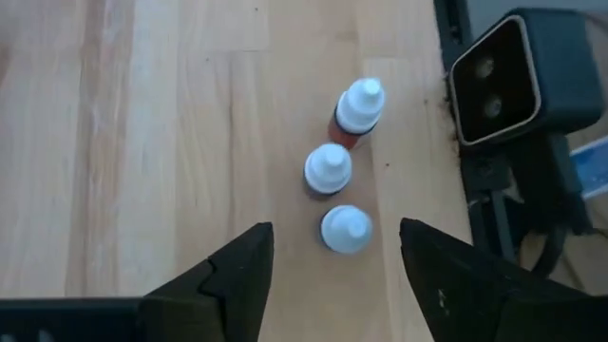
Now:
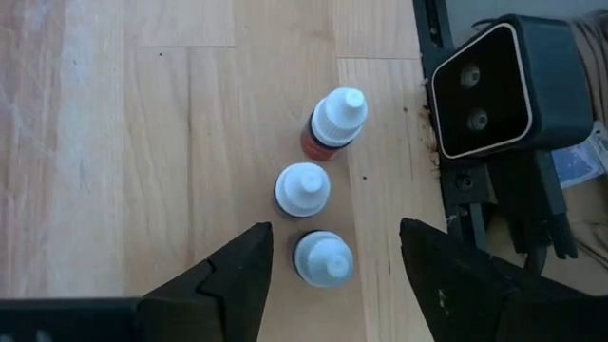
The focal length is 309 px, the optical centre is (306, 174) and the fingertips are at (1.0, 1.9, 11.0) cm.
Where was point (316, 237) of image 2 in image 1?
[338, 207]
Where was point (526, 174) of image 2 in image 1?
[541, 156]
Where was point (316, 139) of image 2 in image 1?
[341, 126]
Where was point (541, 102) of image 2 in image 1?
[548, 85]
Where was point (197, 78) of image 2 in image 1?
[237, 79]
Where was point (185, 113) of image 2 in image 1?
[227, 108]
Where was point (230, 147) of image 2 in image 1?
[265, 137]
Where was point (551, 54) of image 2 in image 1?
[559, 43]
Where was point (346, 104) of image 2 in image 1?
[365, 92]
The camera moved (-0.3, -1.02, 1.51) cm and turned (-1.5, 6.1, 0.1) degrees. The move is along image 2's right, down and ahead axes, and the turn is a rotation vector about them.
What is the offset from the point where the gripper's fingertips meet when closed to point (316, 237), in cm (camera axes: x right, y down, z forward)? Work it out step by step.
Match in image 1: (338, 207)
Lens distortion: small
Without the rotation = (338, 207) rotated by (1.5, -6.1, -0.1) degrees = (305, 199)
Shift in y = 199 - 237 = -38 px
Pixels from centre = 199 - 174 = 25 px
Depth = (focal length · move down - pixels from centre · move ahead) / shift = (309 · (-1.02) - 25 · 1.51) / (-38) = (-315.18 - 37.75) / (-38) = -352.93 / (-38) = 9.3 cm
Right of the camera = (x - centre x) · depth / focal length = (316 - 306) · 9.3 / 309 = 0.3 cm
Down from the camera = (y - centre y) · depth / focal length = (237 - 174) · 9.3 / 309 = 1.9 cm
From the fingertips = (right, down, depth) - fingertips = (0.3, 1.9, 9.3) - (1.0, 1.9, 11.0) = (-0.7, 0.0, -1.7) cm
Is that point where the fingertips would close? yes
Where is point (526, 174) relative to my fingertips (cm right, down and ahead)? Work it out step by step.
Match in image 1: (541, 156)
Lens distortion: small
Without the rotation = (541, 156) rotated by (1.5, -6.1, -0.1) degrees = (493, 149)
Shift in x = 493 - 526 = -33 px
Pixels from centre = 493 - 306 = 187 px
Depth = (focal length · move right - pixels from centre · move ahead) / shift = (309 · (-0.3) - 187 · 1.51) / (-33) = (-92.7 - 282.37) / (-33) = -375.07 / (-33) = 11.4 cm
Right of the camera = (x - centre x) · depth / focal length = (526 - 306) · 11.4 / 309 = 8.1 cm
Down from the camera = (y - centre y) · depth / focal length = (174 - 174) · 11.4 / 309 = 0.0 cm
From the fingertips = (right, down, depth) - fingertips = (8.1, 0.0, 11.4) - (1.0, 1.9, 11.0) = (7.1, -1.9, 0.4) cm
Is that point where the fingertips would close? no
